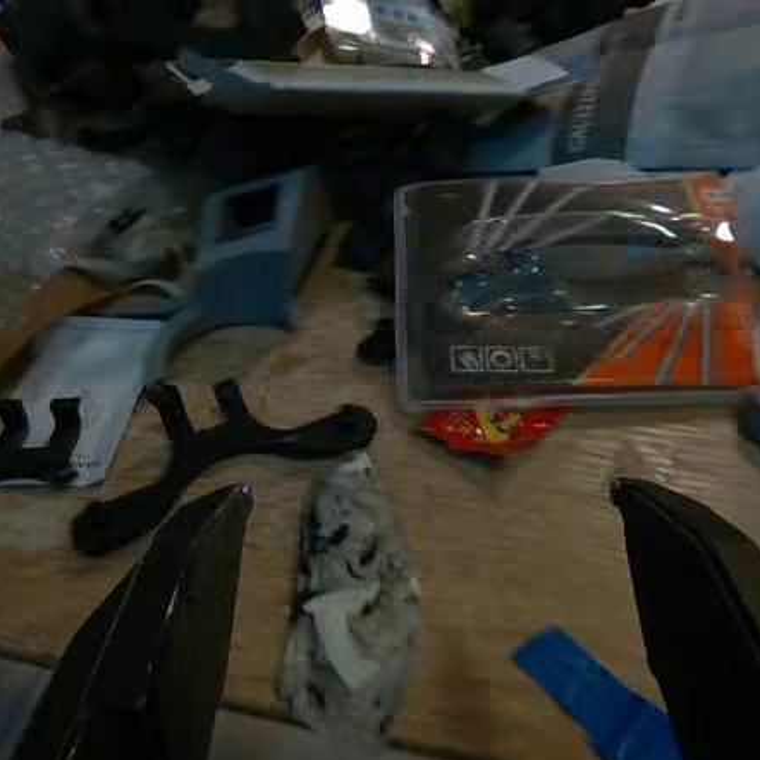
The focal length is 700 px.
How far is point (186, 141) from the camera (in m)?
0.306
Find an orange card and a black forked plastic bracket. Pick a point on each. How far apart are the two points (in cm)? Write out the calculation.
Orange card: at (576, 291), depth ~ 24.1 cm
Black forked plastic bracket: at (202, 446), depth ~ 21.2 cm
Offset in the image plane ~ 13.2 cm
Depth offset = 24.1 - 21.2 = 2.9 cm
Straight-line distance = sqrt(offset in the image plane**2 + depth offset**2) = sqrt(13.2**2 + 2.9**2) = 13.5 cm
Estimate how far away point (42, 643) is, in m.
0.170
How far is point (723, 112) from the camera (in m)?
0.302
